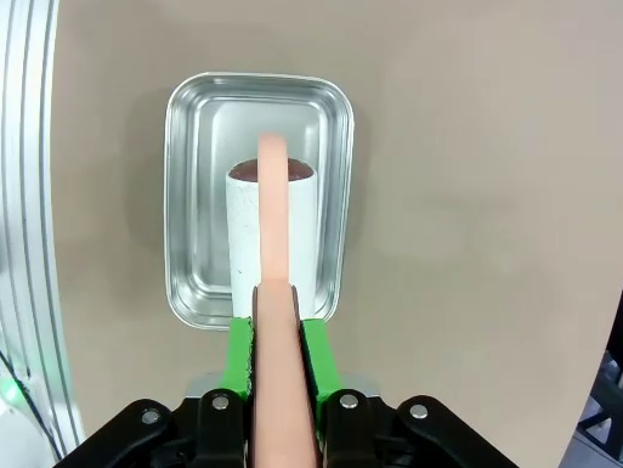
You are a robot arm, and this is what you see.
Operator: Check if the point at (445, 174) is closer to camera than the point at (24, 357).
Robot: Yep
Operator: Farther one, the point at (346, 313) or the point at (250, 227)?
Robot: I'd go with the point at (346, 313).
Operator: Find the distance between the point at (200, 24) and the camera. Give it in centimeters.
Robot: Approximately 31.6 centimeters.
